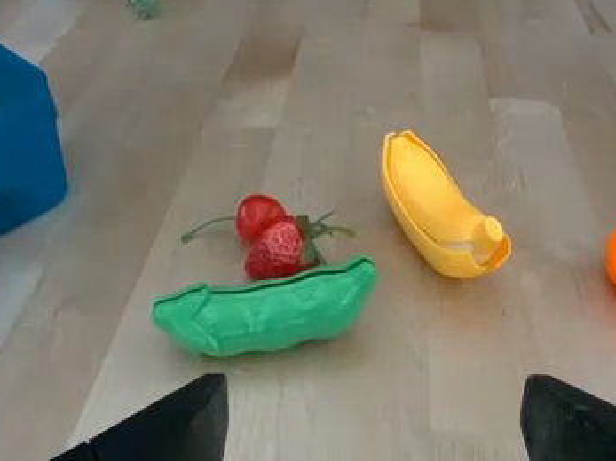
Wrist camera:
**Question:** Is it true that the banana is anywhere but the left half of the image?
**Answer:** Yes.

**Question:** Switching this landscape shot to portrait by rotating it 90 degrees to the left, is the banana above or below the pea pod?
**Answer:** Above.

